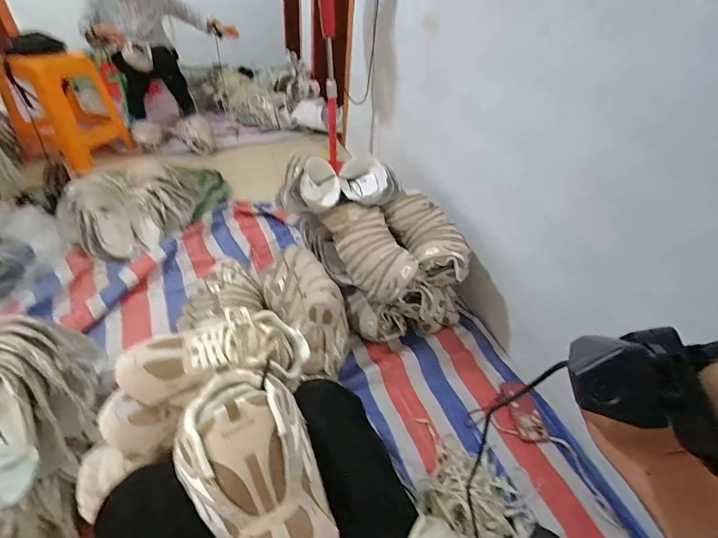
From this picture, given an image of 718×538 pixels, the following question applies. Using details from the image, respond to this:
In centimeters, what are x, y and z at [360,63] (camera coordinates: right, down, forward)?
(0.7, -98.3, 160.4)

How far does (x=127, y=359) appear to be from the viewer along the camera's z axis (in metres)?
0.451

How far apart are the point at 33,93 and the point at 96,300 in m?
1.124

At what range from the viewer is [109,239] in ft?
3.871

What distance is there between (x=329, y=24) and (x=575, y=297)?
1296 millimetres

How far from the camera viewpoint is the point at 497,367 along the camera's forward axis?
0.981 metres

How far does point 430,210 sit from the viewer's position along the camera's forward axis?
3.372 feet

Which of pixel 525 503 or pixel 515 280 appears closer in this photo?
pixel 525 503

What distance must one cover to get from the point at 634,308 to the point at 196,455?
0.702 metres

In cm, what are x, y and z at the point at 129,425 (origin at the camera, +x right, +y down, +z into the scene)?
(-30.3, 20.6, 44.3)

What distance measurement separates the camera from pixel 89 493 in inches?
18.99

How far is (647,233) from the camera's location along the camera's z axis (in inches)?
16.63

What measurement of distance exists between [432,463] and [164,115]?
2.299 meters

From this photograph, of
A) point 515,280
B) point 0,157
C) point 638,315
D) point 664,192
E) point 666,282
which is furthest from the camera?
point 0,157

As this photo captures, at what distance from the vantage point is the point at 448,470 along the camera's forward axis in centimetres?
73.9

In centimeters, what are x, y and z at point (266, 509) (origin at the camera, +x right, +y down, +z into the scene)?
(-9.6, 25.1, 35.1)

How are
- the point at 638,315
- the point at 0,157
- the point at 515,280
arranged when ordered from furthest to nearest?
the point at 0,157
the point at 515,280
the point at 638,315

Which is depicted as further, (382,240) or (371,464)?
(382,240)

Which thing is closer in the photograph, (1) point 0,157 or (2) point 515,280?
(2) point 515,280

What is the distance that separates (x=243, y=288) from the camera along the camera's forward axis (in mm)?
978

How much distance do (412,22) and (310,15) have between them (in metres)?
1.487

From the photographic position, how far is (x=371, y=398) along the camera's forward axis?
35.19 inches

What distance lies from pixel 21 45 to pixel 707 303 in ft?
7.527
